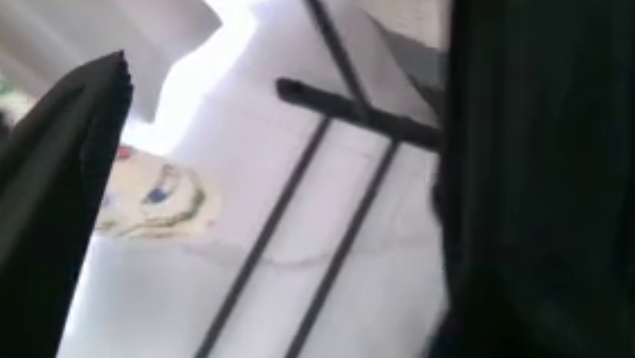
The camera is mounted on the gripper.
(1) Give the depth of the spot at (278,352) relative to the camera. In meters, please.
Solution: 1.222 meters.
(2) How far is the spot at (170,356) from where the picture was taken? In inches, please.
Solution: 49.9 inches.
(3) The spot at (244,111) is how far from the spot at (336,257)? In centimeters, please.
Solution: 35.0 centimeters.
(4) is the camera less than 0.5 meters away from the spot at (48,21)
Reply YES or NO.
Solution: NO.
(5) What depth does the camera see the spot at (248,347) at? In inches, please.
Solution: 48.7 inches.
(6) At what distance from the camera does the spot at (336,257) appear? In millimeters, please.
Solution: 1261 millimeters.
